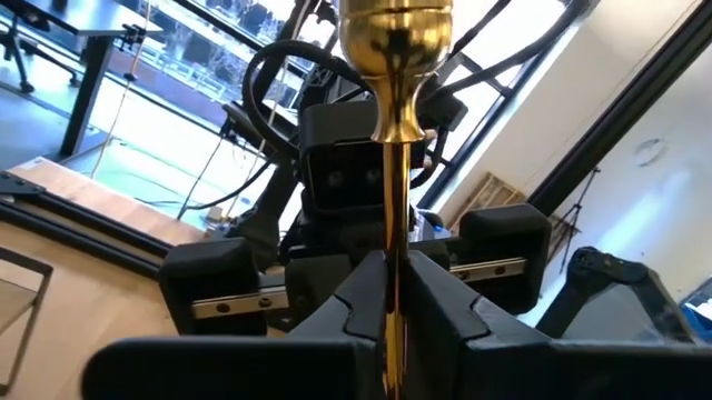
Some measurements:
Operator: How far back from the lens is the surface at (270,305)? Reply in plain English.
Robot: It's 17.0 cm away.
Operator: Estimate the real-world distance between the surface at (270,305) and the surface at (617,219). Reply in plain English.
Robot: My estimate is 380.4 cm.
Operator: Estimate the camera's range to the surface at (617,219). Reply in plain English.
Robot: The surface at (617,219) sits about 316.8 cm away.
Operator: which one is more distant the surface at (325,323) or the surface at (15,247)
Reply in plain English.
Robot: My answer is the surface at (15,247).
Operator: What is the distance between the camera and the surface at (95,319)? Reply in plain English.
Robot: Roughly 47.4 cm from the viewpoint.
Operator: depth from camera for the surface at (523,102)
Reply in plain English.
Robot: I'd estimate 290.7 cm.
